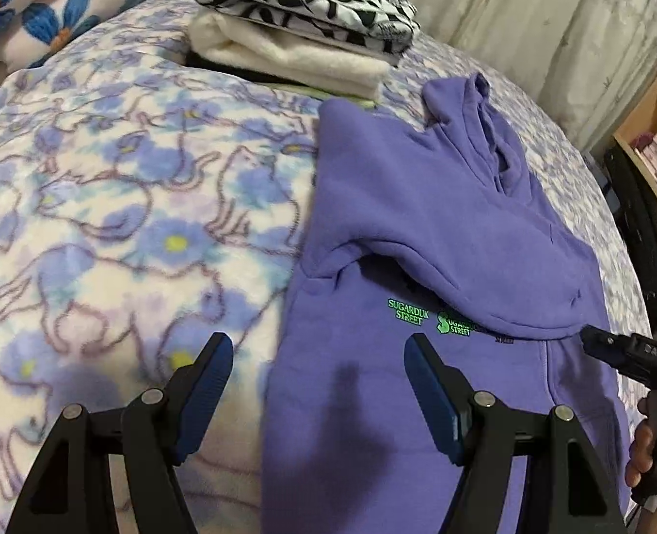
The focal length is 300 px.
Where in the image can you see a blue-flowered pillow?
(50, 11)

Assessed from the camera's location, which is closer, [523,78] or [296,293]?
[296,293]

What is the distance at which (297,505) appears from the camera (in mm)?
108

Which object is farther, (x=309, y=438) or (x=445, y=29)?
(x=445, y=29)

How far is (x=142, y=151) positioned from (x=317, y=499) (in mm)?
266

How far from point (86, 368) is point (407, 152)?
33.1 centimetres

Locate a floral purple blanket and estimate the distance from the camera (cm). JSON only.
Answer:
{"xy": [99, 224], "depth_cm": 15.4}

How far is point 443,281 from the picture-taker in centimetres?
19.4

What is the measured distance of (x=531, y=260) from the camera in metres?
0.272

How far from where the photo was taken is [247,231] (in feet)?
0.643

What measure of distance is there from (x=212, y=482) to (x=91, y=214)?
0.184 m

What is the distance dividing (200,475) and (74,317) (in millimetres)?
109

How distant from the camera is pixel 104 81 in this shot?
22.5cm

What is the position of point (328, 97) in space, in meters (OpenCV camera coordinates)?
(0.003, -0.213, 0.333)

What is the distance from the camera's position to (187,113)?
0.237m

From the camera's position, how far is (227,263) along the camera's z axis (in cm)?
17.8

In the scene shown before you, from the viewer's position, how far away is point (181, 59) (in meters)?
0.289

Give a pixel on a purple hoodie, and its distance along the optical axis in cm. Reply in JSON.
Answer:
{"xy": [438, 234], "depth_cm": 22.7}

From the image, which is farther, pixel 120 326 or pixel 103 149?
pixel 103 149

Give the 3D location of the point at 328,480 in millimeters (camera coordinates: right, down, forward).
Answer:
(1, 106, 120)
